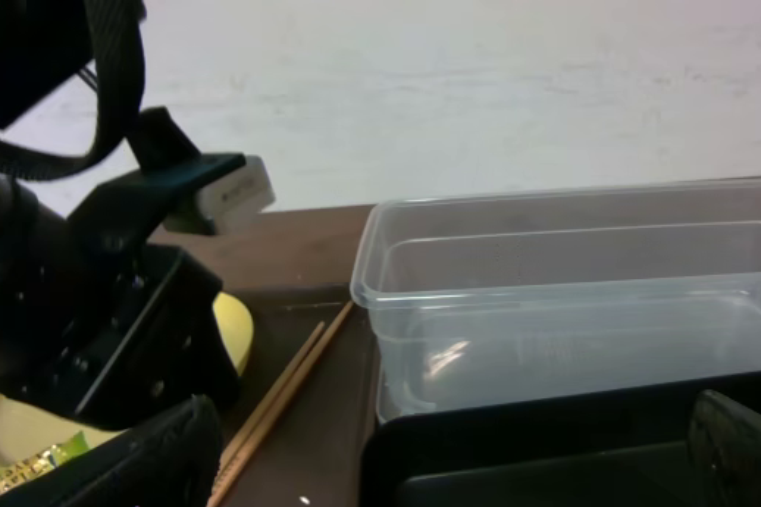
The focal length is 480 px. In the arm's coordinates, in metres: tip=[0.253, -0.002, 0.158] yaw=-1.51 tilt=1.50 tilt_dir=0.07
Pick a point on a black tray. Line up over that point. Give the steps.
Black tray: at (569, 432)
Where the gripper would land: below the picture
Gap right in the picture ≈ 0.054 m
Gap up in the picture ≈ 0.119 m
Picture right, in the arm's axes = (cos(yaw), sin(yaw)) = (cos(-1.51), sin(-1.51)) = (0.061, -0.998)
Picture up, in the arm's axes = (-sin(yaw), cos(yaw)) = (0.998, 0.061)
Move = gap right × picture right + gap up × picture up = 0.054 × (0.061, -0.998) + 0.119 × (0.998, 0.061) = (0.122, -0.047) m
Goal = tip + move = (0.253, -0.002) + (0.122, -0.047) = (0.375, -0.049) m
Length of the move = √(0.122² + (-0.047)²) = 0.131 m
Already lined up (within 0.02 m)? 0.131 ≥ 0.02, so no
